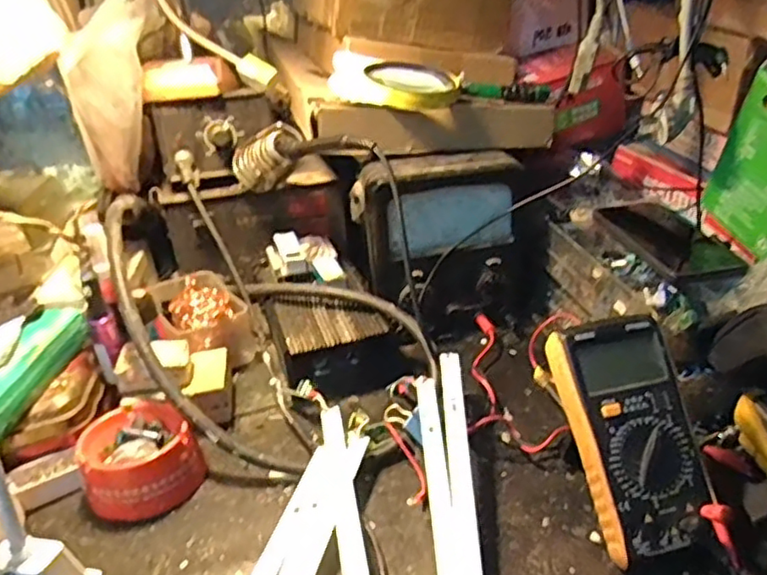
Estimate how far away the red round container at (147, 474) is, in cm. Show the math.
Edges: (76, 460), (205, 460)
Actual span ≈ 10.1 cm
Span in pixels = 205 − 76 = 129 px
Focal length ≈ 640 px
Distance = focal length × actual span / span in pixels = 640 × 10.1 / 129 = 50.1 cm
